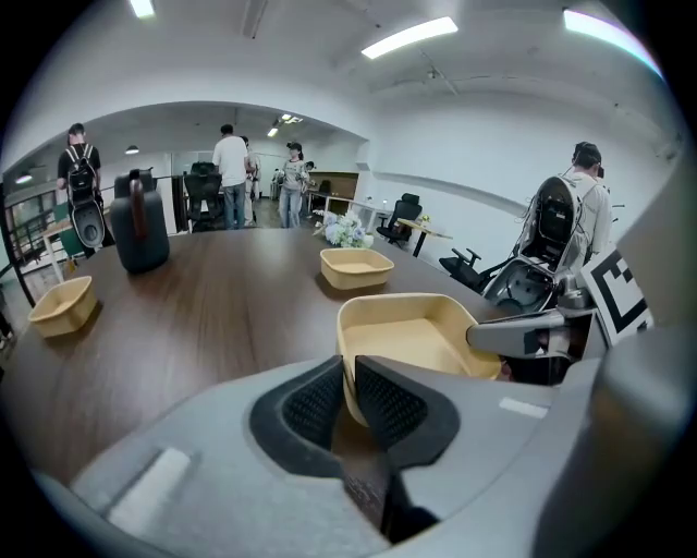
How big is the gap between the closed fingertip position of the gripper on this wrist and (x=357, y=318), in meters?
0.057

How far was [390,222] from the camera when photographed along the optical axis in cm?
296.9

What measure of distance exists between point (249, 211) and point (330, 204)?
8.695ft

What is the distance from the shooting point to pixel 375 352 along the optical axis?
15.2cm

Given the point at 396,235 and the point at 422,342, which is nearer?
the point at 422,342

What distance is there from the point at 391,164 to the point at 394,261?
3.204 metres

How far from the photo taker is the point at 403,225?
2685 mm

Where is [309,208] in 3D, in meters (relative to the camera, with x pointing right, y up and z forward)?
(-1.125, 2.129, 4.824)

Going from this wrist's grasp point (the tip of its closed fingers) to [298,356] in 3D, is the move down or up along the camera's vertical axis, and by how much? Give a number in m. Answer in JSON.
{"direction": "down", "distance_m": 0.046}

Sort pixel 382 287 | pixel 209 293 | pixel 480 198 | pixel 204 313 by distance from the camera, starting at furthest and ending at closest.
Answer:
pixel 480 198, pixel 382 287, pixel 209 293, pixel 204 313

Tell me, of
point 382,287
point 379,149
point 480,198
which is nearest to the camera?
point 382,287

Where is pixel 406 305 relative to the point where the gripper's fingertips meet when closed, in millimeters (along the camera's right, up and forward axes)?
(61, 21, 69)

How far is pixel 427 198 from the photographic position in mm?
2509

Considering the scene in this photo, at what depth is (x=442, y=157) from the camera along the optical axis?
6.604 feet

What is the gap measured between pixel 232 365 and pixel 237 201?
9.852 feet

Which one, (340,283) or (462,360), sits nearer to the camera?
(462,360)

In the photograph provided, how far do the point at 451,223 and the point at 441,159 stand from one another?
41.18 inches

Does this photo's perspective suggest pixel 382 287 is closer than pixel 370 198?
Yes

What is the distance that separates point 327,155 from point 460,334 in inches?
236.00

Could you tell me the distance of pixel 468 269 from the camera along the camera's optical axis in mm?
1745

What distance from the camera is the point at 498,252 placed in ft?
5.901

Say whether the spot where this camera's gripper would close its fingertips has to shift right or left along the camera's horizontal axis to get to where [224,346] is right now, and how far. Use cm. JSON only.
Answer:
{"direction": "left", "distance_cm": 16.1}

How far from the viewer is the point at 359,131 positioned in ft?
8.696

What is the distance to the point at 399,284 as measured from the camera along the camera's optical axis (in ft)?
1.311

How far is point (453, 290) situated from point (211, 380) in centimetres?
56.0

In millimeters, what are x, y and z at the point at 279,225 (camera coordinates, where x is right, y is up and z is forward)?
(-1462, 1142, 3367)

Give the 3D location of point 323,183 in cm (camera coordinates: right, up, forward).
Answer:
(-73.0, 310.7, 499.6)
